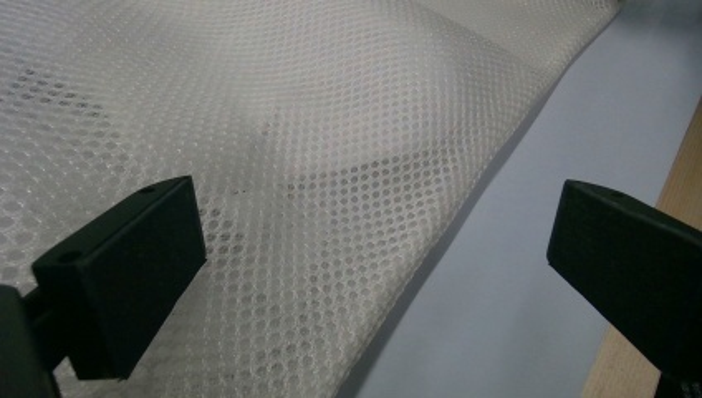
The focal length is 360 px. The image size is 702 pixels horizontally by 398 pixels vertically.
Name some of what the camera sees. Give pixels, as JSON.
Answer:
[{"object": "mesh", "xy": [290, 166]}]

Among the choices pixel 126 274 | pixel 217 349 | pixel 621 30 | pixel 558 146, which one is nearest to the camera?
pixel 126 274

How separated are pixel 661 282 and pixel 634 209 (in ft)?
0.048

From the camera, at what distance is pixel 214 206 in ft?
0.429

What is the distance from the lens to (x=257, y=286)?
12.0 cm

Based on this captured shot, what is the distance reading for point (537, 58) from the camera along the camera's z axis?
21.5 centimetres

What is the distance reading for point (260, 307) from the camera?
116 mm

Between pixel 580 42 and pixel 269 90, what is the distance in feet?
0.667

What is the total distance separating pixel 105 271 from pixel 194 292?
1.82 inches

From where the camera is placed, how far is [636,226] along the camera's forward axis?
0.232 ft

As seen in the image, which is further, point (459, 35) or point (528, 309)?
point (459, 35)

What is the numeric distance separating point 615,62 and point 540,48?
5.4cm

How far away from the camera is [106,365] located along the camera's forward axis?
0.209 ft

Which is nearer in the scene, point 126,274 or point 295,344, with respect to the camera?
point 126,274

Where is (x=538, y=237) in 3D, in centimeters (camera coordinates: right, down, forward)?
(8.1, 1.7, 15.5)

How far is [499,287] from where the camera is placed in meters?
0.141

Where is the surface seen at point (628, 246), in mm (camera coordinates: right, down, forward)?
(56, 10, 73)

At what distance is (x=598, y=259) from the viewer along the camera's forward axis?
8.0 cm
